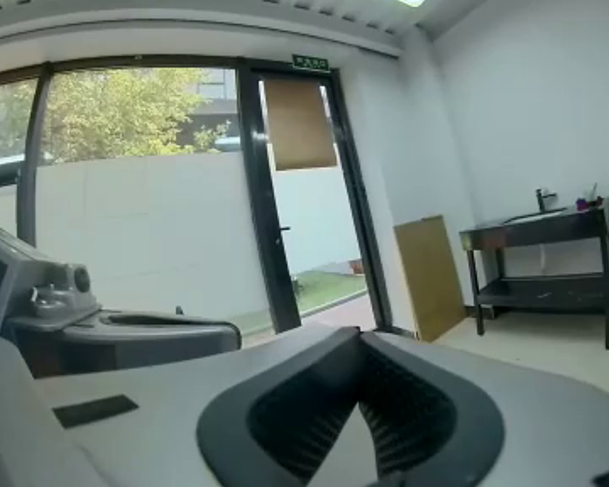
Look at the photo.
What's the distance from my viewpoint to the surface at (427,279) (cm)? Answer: Its depth is about 198.6 centimeters.
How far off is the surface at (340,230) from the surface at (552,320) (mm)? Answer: About 1900 millimeters, straight-line.
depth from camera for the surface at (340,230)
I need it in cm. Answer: Its depth is about 217.8 centimeters.
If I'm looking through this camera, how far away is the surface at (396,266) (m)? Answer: Maybe 2.011 meters.
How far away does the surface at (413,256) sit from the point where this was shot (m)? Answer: About 1.964 meters.
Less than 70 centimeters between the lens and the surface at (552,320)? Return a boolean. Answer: False
